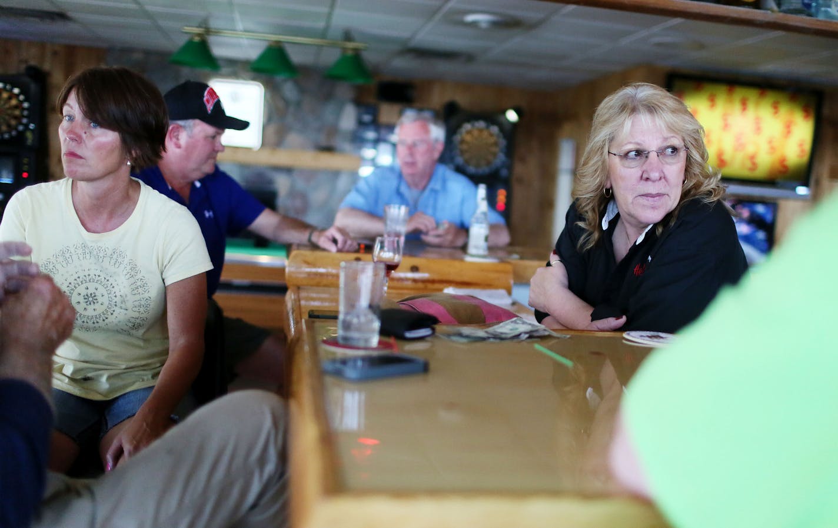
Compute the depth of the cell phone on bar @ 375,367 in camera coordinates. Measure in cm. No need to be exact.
160 centimetres
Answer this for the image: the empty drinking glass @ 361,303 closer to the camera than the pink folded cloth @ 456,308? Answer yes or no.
yes
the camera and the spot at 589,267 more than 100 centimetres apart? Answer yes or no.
yes
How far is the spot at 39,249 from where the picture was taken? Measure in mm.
2079 millimetres
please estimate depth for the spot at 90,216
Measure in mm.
2115 millimetres
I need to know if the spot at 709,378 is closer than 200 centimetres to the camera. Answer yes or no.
yes
